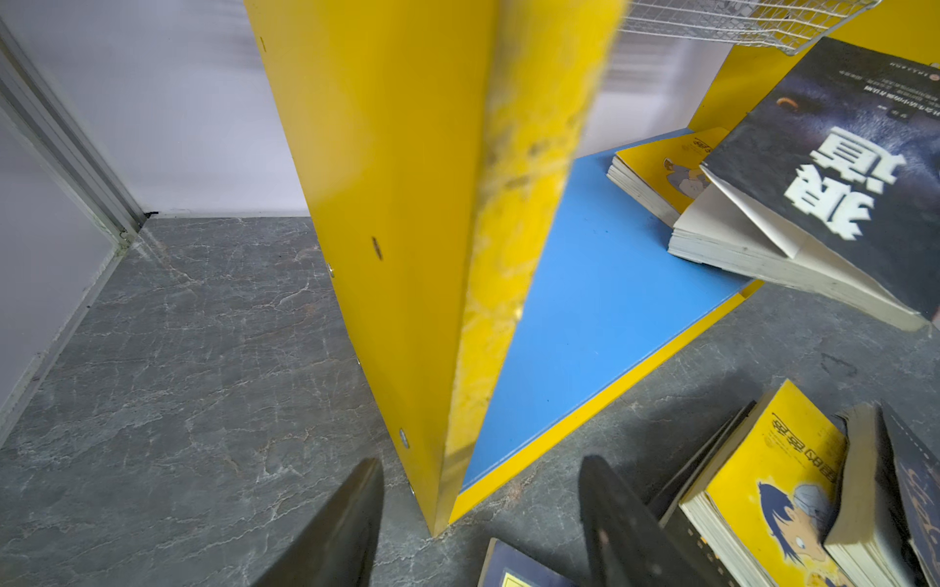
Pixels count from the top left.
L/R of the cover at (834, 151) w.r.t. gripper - Right
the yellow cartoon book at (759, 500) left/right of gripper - Right
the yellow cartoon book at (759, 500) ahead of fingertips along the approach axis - 9.3cm
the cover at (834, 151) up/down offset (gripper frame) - 6.6cm up
